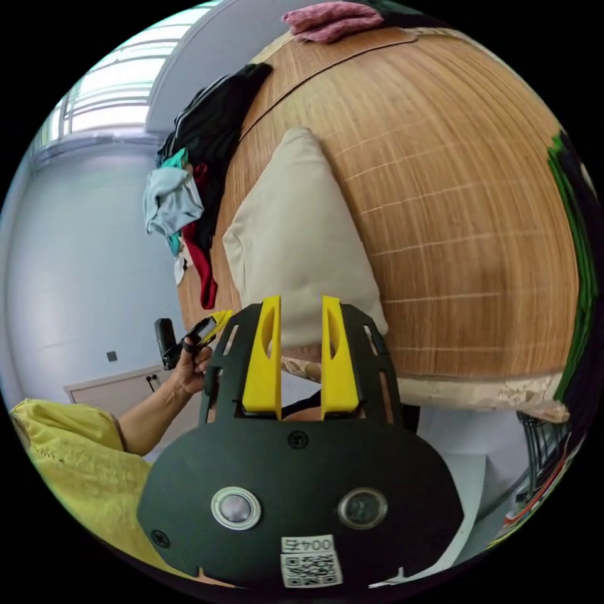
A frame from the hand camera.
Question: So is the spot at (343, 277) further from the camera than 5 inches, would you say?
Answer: Yes.

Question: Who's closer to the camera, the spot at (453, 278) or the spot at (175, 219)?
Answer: Of the spot at (453, 278) and the spot at (175, 219), the one in front from the camera's view is the spot at (453, 278).

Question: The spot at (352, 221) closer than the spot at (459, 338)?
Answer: No.

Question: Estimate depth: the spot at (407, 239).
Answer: By my estimate, the spot at (407, 239) is 9.3 inches from the camera.

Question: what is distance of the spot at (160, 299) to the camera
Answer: The estimated depth of the spot at (160, 299) from the camera is 69.8 inches.

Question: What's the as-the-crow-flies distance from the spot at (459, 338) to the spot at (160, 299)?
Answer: The spot at (160, 299) lies at a distance from the spot at (459, 338) of about 100.5 inches.

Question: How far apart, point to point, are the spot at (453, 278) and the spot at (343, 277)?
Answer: The actual distance between the spot at (453, 278) and the spot at (343, 277) is close to 6.6 inches.

